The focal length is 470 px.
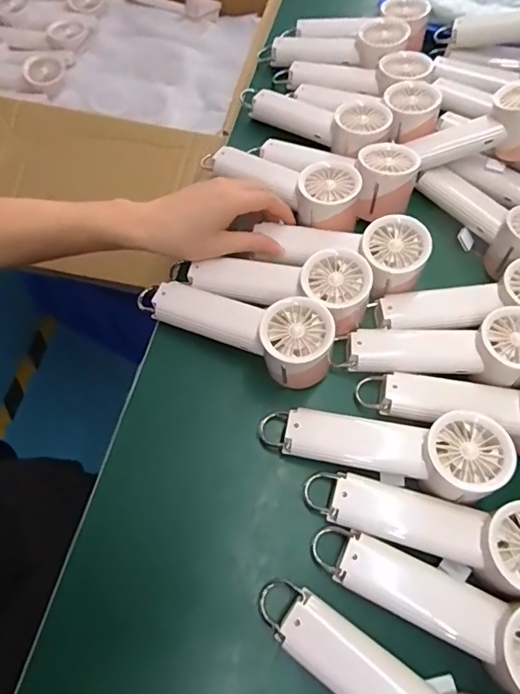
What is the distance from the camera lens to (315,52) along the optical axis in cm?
61.7

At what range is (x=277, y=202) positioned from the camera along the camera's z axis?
444mm

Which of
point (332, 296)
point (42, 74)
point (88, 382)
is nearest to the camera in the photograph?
point (332, 296)

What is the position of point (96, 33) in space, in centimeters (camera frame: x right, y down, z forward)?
(-28.2, -54.1, 80.7)

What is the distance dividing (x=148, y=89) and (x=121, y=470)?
24.14 inches

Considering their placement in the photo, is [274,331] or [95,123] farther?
[95,123]

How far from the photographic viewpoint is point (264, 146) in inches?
20.91

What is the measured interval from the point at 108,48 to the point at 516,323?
2.602 ft

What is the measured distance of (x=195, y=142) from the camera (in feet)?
1.924

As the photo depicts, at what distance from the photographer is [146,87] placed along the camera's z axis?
2.469 feet

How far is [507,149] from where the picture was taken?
50.2 cm

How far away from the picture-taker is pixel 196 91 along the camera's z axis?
757mm

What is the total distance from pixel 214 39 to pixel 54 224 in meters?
0.616

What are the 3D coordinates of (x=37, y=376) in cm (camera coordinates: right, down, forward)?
(-54.7, 7.3, 114.9)

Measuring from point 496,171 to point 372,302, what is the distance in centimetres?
22.4

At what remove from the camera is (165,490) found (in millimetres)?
447

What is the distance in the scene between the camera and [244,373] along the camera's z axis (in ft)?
1.473

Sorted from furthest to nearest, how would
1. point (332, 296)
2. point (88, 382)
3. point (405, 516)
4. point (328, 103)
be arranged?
1. point (88, 382)
2. point (328, 103)
3. point (332, 296)
4. point (405, 516)

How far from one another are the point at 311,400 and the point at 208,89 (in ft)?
1.872

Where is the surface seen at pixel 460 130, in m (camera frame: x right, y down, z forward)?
(0.219, -0.237, 0.511)

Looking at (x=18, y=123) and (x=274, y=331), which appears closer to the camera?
(x=274, y=331)

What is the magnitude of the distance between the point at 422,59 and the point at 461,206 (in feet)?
0.681

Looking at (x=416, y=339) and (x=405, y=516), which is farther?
(x=416, y=339)
